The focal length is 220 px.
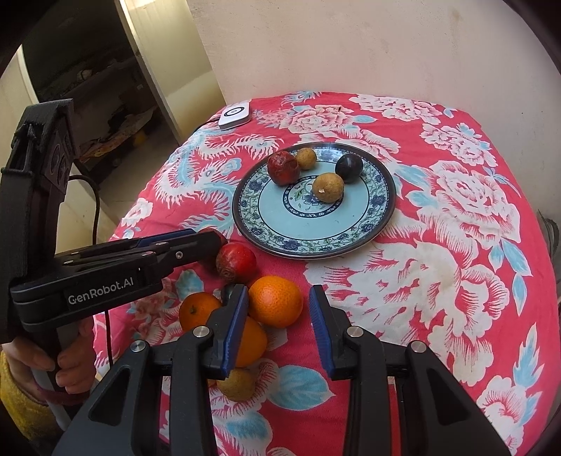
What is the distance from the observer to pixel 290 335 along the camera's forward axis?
0.13 m

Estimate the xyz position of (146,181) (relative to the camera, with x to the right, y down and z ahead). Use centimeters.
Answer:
(-113.5, -46.0, 152.0)

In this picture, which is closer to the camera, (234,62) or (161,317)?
(161,317)

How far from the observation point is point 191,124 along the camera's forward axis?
4.442ft

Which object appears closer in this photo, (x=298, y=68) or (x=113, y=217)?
(x=298, y=68)

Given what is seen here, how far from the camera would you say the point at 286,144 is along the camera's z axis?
26.9 centimetres

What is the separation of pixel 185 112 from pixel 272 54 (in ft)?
4.21

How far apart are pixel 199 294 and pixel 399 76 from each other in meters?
0.47

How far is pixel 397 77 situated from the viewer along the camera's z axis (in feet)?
0.93

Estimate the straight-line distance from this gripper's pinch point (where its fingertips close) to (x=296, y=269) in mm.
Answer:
34

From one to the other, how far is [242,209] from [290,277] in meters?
0.08

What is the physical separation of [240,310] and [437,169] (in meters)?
0.24

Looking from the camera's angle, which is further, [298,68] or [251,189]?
[298,68]

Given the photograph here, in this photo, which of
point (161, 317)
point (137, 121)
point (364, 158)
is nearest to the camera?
point (161, 317)

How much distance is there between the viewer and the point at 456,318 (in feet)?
0.34

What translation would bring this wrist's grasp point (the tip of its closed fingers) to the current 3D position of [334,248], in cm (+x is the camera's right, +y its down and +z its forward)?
(3.7, -2.8, 2.2)

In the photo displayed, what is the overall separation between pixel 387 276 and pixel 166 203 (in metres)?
0.27

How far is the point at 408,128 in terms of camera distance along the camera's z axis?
0.813 feet

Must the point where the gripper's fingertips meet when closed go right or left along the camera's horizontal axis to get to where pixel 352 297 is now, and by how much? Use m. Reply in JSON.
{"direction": "right", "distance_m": 0.048}

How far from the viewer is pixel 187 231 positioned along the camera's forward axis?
0.565 ft

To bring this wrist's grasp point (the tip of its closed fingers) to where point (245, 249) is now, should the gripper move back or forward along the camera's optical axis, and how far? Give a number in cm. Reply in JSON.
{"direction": "forward", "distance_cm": 2.5}

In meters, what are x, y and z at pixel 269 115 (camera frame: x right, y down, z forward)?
(-0.021, -0.219, 0.348)

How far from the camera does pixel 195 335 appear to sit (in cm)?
7.2

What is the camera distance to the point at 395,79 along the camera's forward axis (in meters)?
0.29

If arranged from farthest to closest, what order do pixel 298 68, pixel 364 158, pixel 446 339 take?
pixel 298 68 → pixel 364 158 → pixel 446 339

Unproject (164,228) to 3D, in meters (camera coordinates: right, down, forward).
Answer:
(-0.134, -0.009, 0.224)

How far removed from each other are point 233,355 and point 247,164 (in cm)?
23.1
